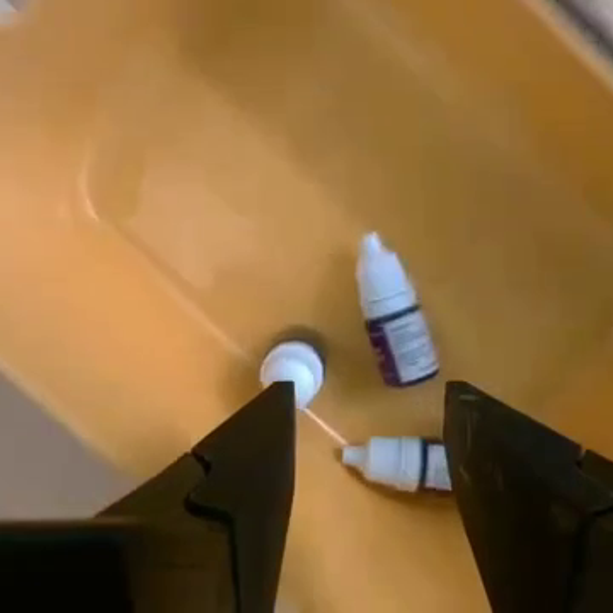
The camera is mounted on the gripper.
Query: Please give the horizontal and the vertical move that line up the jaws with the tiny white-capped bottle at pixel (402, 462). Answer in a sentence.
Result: Correction is 1.6cm right and 5.4cm down.
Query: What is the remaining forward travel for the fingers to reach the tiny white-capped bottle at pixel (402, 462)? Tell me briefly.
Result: The tiny white-capped bottle at pixel (402, 462): 5.4cm.
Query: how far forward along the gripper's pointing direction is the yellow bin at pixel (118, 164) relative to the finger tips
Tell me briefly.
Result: Around 9.2cm to go.
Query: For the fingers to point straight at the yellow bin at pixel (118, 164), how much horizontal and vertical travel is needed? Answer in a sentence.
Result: 7.9cm left and 3.6cm up should do it.
